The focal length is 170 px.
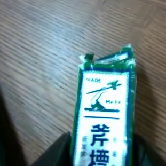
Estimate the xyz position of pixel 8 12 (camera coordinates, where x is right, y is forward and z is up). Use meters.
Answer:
(-0.062, 0.149, 0.059)

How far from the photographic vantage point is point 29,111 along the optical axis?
0.122 meters

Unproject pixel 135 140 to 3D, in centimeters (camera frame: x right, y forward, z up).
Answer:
(2.6, 8.3, -2.8)

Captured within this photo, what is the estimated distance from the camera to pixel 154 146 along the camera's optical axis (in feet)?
0.313

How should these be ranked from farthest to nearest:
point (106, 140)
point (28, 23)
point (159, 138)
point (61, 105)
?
point (28, 23) → point (61, 105) → point (159, 138) → point (106, 140)

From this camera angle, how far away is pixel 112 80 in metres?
0.080

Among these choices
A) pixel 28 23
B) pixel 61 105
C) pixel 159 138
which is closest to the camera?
pixel 159 138

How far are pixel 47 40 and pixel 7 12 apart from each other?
0.158 ft

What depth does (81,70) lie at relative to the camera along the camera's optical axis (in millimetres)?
84

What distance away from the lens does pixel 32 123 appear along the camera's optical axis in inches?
4.70

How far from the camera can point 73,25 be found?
0.424ft

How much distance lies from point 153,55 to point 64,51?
6.2cm

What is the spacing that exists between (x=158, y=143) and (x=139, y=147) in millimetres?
28

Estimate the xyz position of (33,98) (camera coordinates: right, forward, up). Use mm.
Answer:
(-33, 123, -10)

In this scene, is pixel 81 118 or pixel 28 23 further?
pixel 28 23

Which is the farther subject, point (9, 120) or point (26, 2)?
point (26, 2)

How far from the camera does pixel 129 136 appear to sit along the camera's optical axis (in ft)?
0.247

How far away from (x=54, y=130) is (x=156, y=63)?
0.256 feet

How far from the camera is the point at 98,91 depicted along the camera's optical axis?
80mm

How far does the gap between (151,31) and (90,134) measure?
0.261ft

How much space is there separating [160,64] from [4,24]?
126mm

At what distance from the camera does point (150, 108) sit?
0.331 ft

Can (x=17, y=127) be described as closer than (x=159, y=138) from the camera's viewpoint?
No
